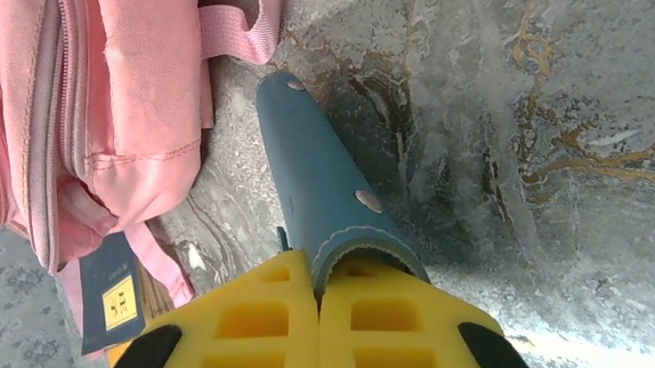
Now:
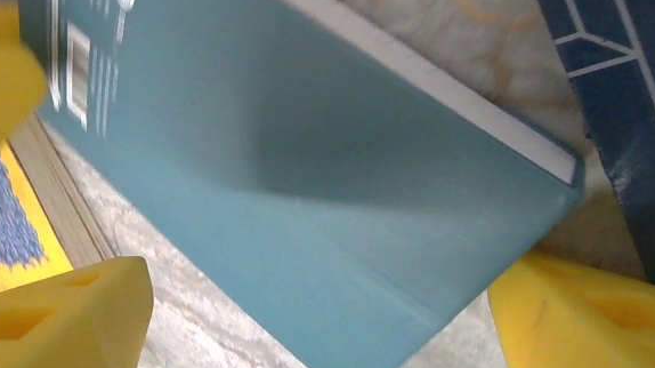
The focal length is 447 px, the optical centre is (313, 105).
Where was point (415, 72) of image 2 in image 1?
out of view
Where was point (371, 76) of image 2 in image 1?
out of view
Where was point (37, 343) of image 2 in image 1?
on the gripper
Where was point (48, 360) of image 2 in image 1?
on the gripper
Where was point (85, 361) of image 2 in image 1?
on the gripper
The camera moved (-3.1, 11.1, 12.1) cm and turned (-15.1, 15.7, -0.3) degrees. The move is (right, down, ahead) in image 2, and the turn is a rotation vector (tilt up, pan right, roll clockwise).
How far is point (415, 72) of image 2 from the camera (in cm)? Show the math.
Match in image 1: out of view, so can't triangulate
Depth ~ 8.0 cm
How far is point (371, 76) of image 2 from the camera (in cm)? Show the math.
Match in image 1: out of view, so can't triangulate
Depth ~ 7.9 cm
